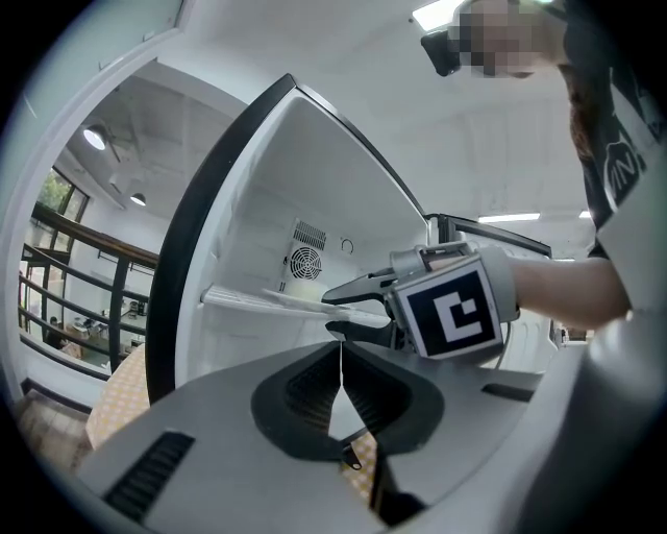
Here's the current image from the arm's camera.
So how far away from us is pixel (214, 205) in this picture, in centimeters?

around 8.6 cm

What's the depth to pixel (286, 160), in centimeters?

around 22.1 cm

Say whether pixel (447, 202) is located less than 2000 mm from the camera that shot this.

nope

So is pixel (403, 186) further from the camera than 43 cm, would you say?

nope

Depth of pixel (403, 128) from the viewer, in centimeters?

around 194.0 cm

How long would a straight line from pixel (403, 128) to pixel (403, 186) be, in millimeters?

around 2831 mm

